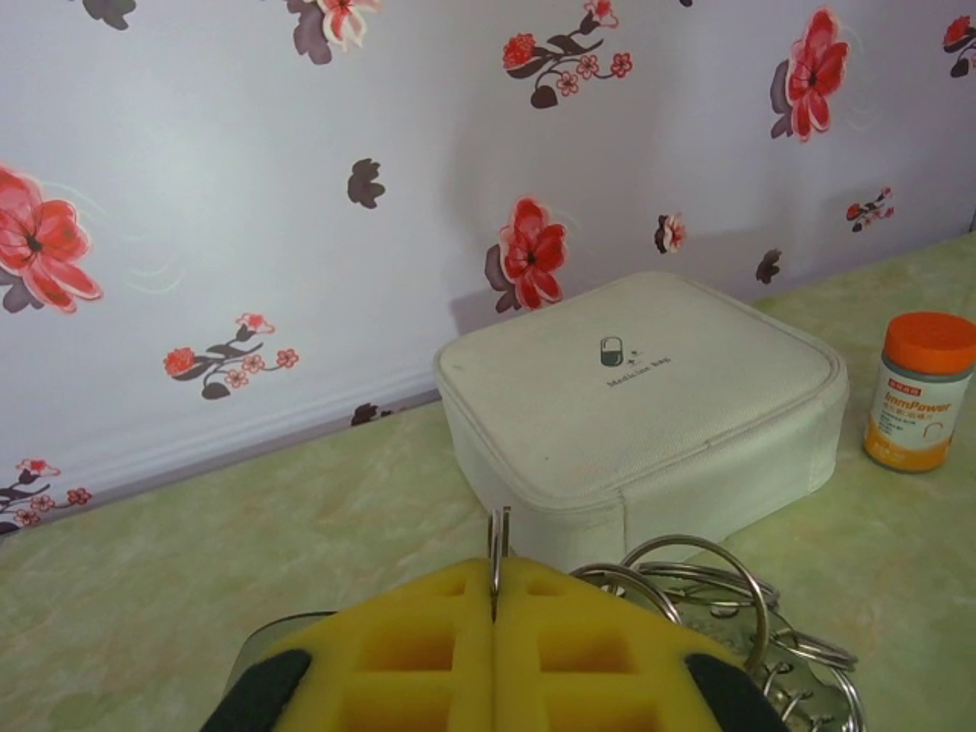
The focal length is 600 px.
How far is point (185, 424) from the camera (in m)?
0.578
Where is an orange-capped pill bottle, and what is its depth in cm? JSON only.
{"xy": [931, 346], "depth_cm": 38.3}
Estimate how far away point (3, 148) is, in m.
0.439
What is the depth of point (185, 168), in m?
0.478
